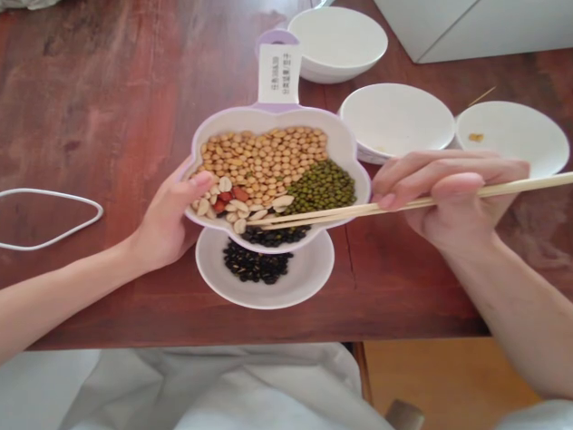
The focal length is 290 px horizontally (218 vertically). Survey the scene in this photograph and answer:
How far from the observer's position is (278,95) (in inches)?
7.77

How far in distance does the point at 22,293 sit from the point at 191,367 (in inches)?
10.40

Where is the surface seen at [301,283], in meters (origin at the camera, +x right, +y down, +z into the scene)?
(0.011, 0.081, 0.270)

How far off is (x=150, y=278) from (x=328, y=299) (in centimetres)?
18.3

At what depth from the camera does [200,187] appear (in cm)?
18.5

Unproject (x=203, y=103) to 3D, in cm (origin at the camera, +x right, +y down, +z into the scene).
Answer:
(-10.2, -18.2, 33.2)

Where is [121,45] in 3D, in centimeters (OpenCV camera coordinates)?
(-21.2, -29.3, 32.4)

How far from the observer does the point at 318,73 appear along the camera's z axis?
0.331 metres

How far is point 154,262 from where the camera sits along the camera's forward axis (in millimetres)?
219

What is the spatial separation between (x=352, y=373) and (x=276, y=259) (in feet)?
1.045

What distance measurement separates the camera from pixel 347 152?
0.227 metres

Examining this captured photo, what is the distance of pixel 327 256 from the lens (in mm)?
264

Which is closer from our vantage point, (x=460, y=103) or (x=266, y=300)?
(x=266, y=300)

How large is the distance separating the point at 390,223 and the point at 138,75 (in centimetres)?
38.6

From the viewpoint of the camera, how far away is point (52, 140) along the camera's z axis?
27.4 centimetres

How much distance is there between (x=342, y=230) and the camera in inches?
13.19

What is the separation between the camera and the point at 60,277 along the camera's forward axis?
0.668 ft

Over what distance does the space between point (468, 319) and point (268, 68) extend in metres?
0.368

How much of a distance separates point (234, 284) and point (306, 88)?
333 millimetres

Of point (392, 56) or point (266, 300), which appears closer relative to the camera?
point (266, 300)
